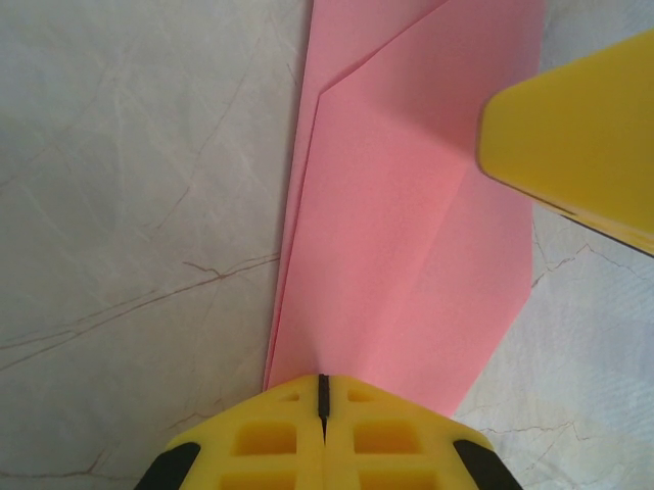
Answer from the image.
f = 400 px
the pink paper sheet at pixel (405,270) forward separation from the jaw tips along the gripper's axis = 2.5 cm
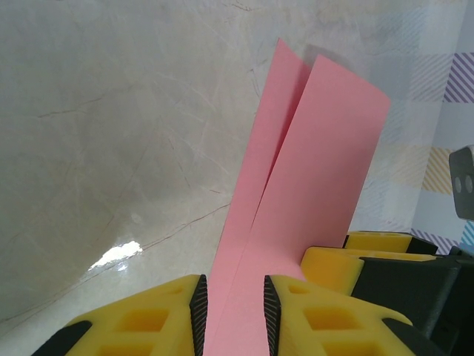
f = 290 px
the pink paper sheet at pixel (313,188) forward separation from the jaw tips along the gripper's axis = 8.4 cm
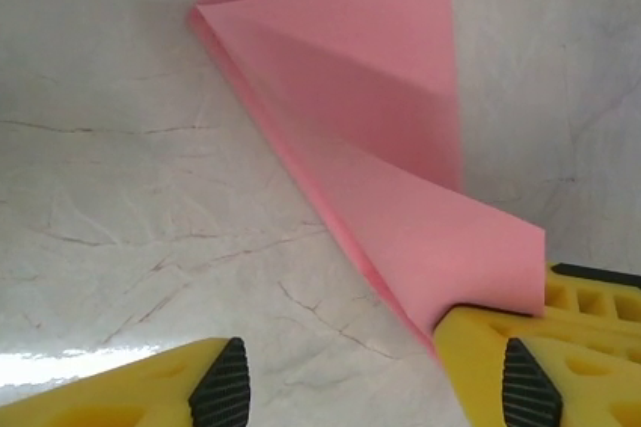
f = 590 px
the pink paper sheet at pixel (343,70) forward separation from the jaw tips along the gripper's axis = 8.0 cm
